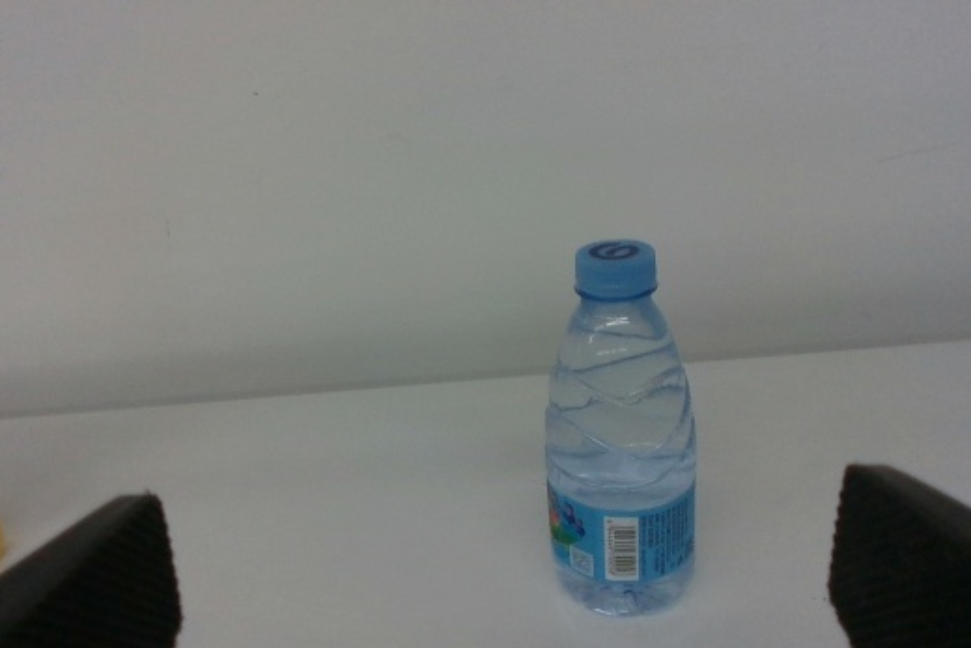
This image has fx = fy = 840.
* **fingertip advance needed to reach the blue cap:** 203mm
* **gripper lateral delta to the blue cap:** right: 46mm
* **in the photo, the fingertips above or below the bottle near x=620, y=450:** below
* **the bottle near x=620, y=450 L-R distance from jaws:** right: 52mm
